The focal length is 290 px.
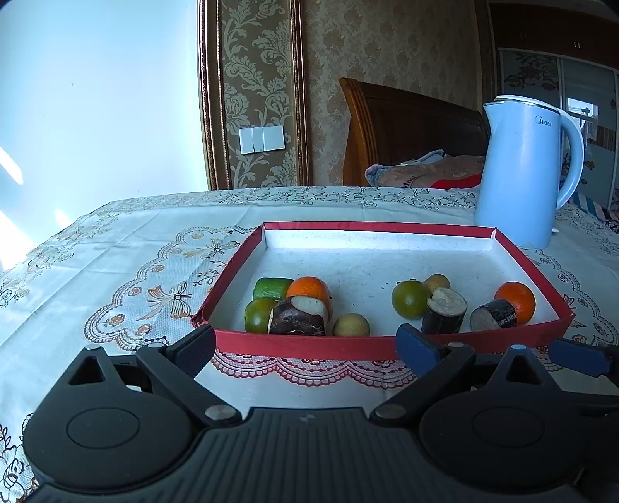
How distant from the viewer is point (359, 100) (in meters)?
1.12

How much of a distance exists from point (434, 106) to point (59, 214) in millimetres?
1976

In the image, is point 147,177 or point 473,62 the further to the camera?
point 473,62

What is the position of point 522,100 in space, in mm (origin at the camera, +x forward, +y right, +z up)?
(288, 317, 229)

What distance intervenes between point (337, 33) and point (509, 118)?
3.532ft

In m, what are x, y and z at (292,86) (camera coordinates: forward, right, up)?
(0.948, -0.051, 0.639)

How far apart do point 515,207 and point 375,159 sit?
3.010 ft

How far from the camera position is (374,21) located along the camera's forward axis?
1102 millimetres

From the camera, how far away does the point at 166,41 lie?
649 millimetres

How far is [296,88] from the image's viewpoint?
3.148 ft

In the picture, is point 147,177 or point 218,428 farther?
point 147,177

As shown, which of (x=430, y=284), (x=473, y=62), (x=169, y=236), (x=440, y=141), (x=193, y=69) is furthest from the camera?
(x=473, y=62)

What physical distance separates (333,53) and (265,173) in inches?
25.69

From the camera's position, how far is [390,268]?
0.32 meters

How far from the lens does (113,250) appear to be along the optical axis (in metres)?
0.39

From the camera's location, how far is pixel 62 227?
700 millimetres

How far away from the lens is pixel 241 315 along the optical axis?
25.1 cm

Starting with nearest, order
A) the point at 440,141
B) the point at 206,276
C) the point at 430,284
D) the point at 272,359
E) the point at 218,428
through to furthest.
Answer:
the point at 218,428 → the point at 272,359 → the point at 430,284 → the point at 206,276 → the point at 440,141

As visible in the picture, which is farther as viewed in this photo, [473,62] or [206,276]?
[473,62]

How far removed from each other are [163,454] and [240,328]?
0.20 m

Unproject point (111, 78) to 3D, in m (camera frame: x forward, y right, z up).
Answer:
(0.617, -0.606, 0.557)

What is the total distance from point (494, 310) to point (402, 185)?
930 mm

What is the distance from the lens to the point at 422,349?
4.04 inches
